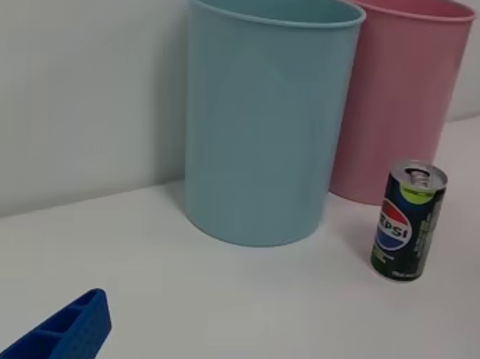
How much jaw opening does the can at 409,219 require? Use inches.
2
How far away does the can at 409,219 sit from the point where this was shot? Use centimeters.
47
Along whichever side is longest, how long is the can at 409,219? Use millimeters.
110
